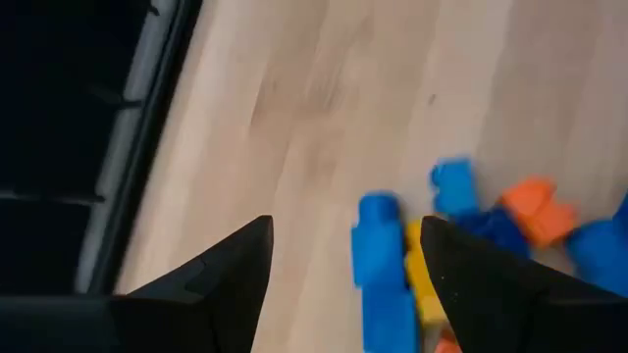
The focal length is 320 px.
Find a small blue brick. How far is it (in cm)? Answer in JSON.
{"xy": [378, 230], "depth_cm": 19.2}
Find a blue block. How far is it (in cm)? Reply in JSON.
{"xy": [456, 201], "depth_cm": 18.0}
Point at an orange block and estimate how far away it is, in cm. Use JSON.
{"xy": [546, 220], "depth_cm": 16.0}
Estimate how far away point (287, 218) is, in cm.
25.1
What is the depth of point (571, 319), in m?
0.051
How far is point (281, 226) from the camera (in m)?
0.253
